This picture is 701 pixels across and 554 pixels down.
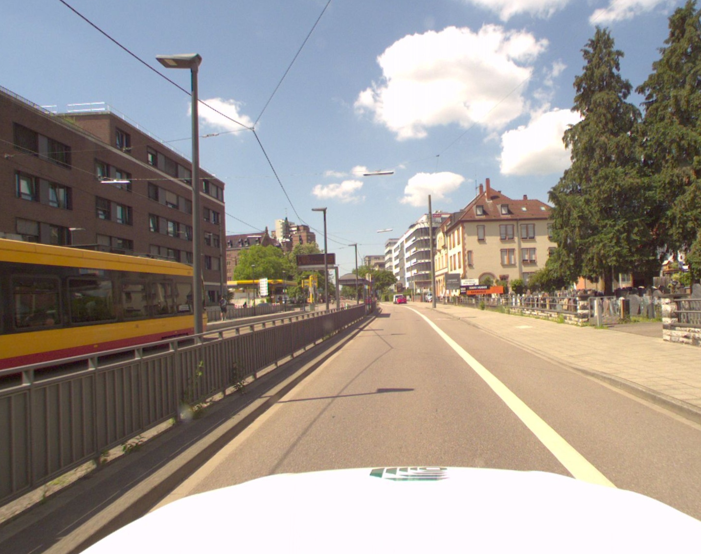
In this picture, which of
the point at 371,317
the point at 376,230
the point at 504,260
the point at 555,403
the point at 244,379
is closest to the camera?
the point at 555,403

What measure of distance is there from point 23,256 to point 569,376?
12.3 metres

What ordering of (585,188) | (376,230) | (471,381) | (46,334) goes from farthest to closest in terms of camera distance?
(376,230) → (585,188) → (46,334) → (471,381)

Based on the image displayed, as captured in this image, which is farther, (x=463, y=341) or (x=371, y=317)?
(x=371, y=317)

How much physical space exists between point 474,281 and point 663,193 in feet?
99.8

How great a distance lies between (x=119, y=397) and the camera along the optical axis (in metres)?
4.68

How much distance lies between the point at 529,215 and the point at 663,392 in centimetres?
6232

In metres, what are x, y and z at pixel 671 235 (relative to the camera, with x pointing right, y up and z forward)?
(17.48, 2.26, 23.96)

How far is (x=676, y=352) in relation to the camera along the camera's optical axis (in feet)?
29.7

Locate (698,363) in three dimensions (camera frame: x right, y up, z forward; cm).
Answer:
(614, -151, 767)

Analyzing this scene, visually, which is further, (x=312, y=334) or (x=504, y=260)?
(x=504, y=260)

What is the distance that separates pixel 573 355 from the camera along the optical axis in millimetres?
10250

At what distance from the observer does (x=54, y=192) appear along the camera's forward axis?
35588 millimetres

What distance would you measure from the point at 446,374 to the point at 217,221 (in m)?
58.8

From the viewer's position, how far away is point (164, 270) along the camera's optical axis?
60.8ft

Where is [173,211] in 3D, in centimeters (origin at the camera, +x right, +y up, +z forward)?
(-1791, 660, 5165)

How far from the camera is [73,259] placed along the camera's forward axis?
13687 millimetres

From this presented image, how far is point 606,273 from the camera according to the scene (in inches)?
928

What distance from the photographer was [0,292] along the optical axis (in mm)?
11404

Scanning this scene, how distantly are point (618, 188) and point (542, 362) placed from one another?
696 inches

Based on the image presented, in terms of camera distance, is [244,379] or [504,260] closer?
[244,379]

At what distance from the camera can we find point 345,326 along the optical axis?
69.1 feet

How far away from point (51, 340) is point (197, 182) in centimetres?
835
